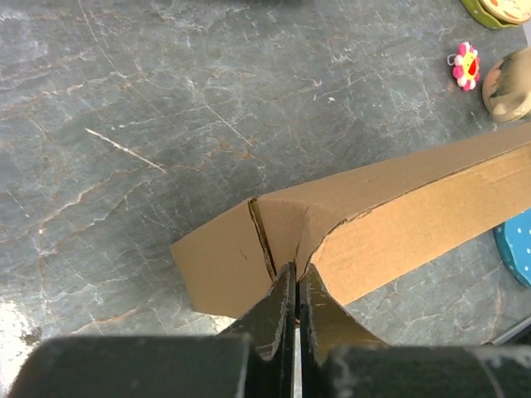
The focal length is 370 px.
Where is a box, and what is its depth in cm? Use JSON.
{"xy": [367, 224], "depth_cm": 19.7}
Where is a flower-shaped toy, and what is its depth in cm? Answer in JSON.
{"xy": [467, 63], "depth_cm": 53.7}
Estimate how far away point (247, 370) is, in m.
0.04
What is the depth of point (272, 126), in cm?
37.9
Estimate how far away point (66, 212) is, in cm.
27.7
